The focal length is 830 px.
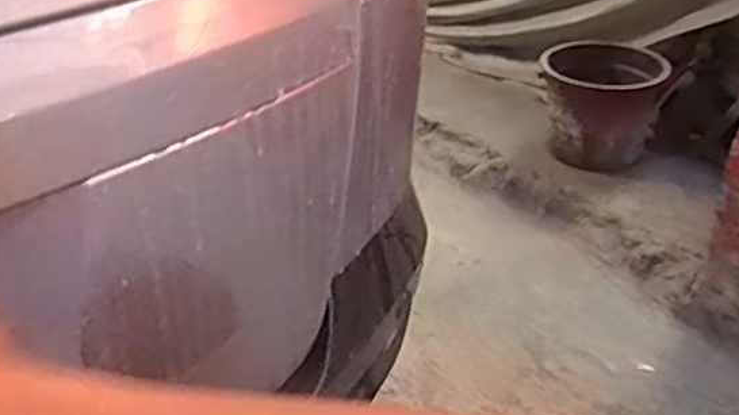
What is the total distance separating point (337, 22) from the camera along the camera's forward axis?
1.633ft

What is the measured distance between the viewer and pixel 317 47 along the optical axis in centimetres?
48.4

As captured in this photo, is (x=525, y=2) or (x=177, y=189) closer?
(x=177, y=189)

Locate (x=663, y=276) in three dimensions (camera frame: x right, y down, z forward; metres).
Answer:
(0.530, 0.124, 1.506)

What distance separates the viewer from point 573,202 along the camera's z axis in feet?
5.582

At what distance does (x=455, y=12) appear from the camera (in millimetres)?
2258

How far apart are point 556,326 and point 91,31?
1.181 meters

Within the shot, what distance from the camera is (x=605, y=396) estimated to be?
4.264 ft

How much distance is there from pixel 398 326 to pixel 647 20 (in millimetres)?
1427

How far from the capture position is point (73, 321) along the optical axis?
0.412m

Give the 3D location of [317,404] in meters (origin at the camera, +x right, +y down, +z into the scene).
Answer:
(-0.021, 0.080, 0.338)

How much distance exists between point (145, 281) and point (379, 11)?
23.8cm

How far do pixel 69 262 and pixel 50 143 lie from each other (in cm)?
6.3

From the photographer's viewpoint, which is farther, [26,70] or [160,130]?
[160,130]

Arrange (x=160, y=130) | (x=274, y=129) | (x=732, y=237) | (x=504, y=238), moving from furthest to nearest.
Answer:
(x=504, y=238) → (x=732, y=237) → (x=274, y=129) → (x=160, y=130)

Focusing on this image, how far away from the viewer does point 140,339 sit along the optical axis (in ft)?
1.470

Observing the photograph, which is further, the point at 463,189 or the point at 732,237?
the point at 463,189

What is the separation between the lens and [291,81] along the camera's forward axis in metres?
0.477

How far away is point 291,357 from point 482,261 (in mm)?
1111

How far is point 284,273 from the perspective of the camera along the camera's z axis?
531mm

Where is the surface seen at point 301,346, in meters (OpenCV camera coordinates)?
(-0.047, 0.096, 0.573)

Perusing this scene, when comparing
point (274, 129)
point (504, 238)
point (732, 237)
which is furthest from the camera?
point (504, 238)

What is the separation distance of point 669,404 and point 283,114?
1.022 meters
